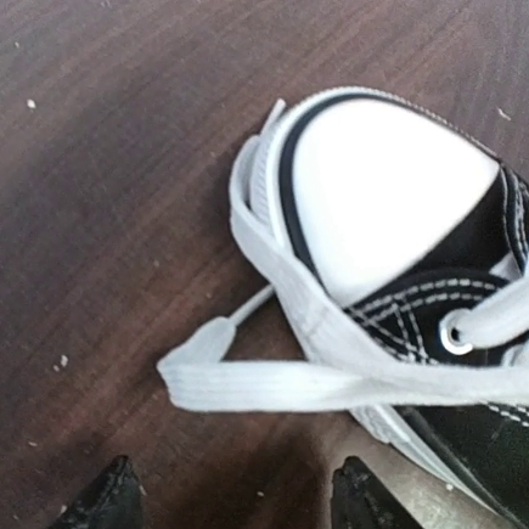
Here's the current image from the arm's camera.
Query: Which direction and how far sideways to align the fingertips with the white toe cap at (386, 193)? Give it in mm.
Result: From here, 35 millimetres to the right.
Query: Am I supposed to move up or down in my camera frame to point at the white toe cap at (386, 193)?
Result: Up from the camera's view.
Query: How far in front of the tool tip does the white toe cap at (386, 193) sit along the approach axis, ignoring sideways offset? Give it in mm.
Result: Around 28 millimetres to go.
